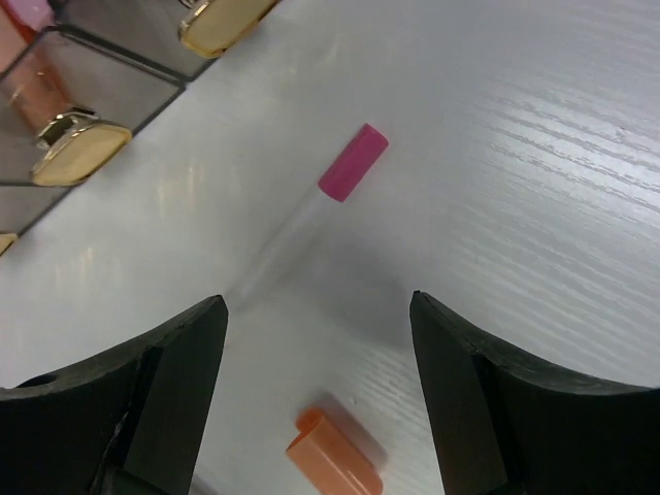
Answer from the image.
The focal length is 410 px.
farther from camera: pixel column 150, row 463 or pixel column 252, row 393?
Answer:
pixel column 252, row 393
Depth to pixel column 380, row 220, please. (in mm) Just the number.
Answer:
165
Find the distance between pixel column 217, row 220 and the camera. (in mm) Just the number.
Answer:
184
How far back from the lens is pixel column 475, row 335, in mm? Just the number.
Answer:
99
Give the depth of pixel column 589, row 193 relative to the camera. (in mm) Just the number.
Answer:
145
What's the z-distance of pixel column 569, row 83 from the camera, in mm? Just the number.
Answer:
142
